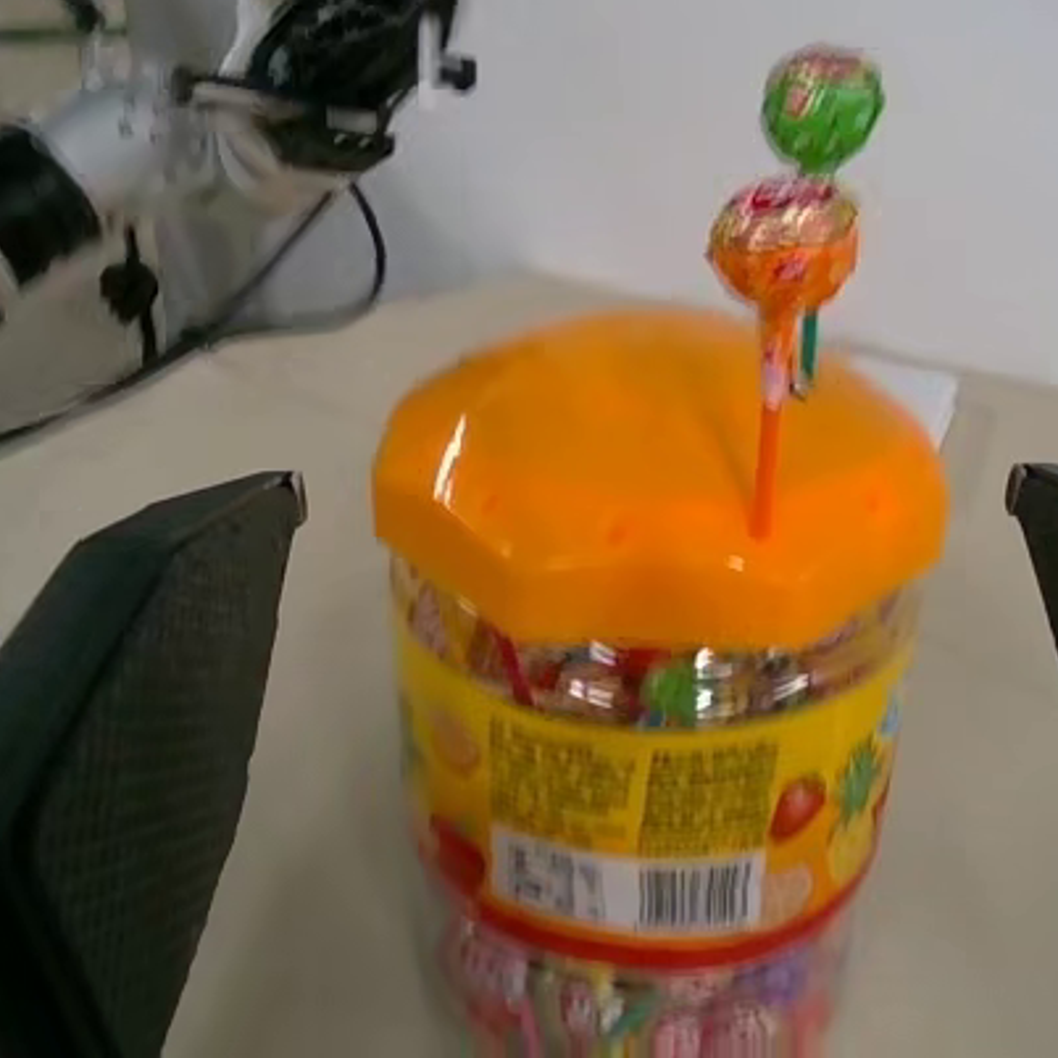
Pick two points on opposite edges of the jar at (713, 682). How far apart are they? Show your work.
Actual size ~ 10.1 cm
Edge pixels: (401, 682), (901, 682)
Apparent size = 901 - 401 = 500 px
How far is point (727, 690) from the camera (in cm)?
18.3
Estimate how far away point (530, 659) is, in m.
0.186
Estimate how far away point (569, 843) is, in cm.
19.8
